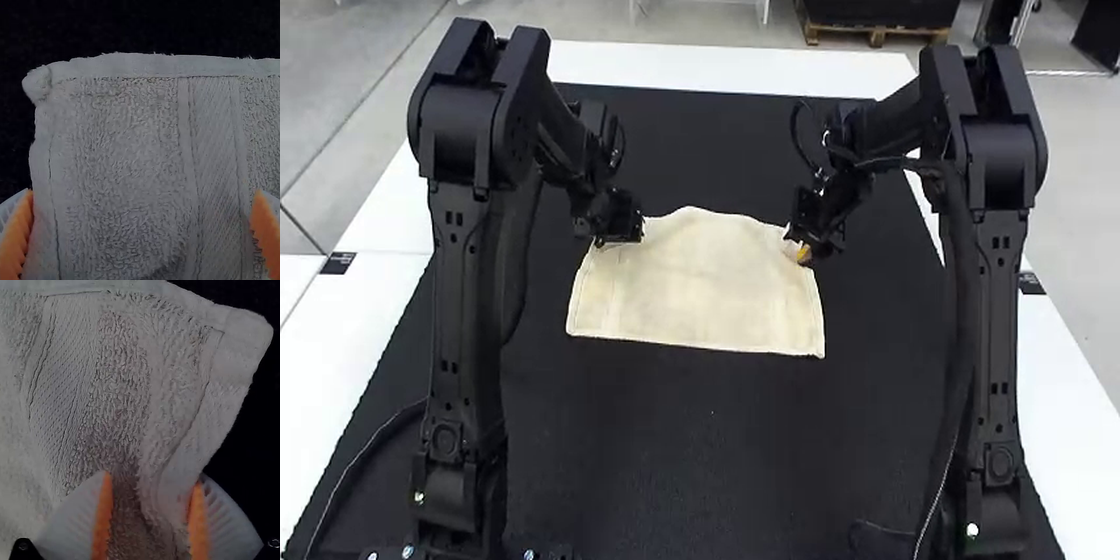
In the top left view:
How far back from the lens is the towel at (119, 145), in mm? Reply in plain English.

Around 122mm.

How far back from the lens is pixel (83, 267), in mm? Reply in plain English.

Around 112mm.

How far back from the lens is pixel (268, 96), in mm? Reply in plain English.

Around 130mm.

